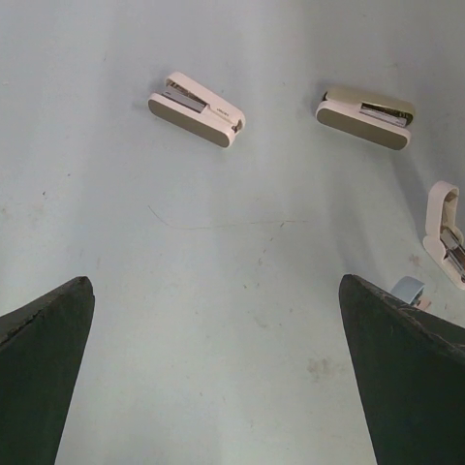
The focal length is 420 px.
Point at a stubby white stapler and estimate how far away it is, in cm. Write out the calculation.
Location: (187, 104)
Endpoints: (185, 129), (209, 91)
Size in the image = √((209 − 185)² + (129 − 91)²) = 45 px
True size ≈ 4.8 cm
Depth = focal length × true size ÷ size in the image = 420 × 4.8 ÷ 45 = 44.8 cm
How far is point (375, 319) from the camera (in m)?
0.114
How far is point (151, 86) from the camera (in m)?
0.488
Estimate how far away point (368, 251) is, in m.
0.418
